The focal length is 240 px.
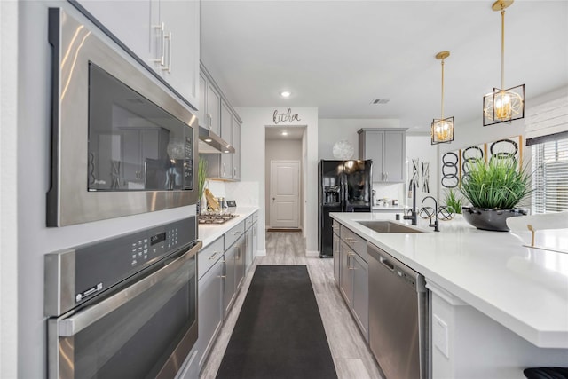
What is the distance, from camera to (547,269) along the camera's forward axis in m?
0.87

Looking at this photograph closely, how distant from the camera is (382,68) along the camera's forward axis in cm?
293

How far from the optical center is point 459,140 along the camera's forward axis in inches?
217

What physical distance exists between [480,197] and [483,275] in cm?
108

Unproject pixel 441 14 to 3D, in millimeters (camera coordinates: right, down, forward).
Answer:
(1344, -1491, 2029)

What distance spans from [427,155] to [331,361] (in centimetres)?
600

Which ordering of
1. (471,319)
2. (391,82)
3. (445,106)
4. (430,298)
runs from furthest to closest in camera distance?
(445,106) > (391,82) > (430,298) > (471,319)

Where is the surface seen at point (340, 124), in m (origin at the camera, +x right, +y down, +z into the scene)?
(1.19, -1.37, 5.02)

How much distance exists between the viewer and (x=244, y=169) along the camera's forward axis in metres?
4.29

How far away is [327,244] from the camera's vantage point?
13.6ft

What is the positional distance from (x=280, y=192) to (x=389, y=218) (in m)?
4.74

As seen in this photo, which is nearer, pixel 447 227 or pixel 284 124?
pixel 447 227

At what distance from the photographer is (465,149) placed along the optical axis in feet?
17.6

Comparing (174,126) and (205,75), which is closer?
(174,126)

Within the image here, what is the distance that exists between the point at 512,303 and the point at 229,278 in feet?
6.16

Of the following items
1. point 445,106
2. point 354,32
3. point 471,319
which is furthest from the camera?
point 445,106

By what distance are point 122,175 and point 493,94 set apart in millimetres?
2676

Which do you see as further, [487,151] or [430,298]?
[487,151]

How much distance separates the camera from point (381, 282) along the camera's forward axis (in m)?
1.38

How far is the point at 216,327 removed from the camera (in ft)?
5.66

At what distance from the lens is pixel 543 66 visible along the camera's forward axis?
289cm

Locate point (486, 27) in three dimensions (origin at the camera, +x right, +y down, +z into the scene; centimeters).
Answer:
(186, -149, 218)

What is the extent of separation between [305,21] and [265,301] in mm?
2688
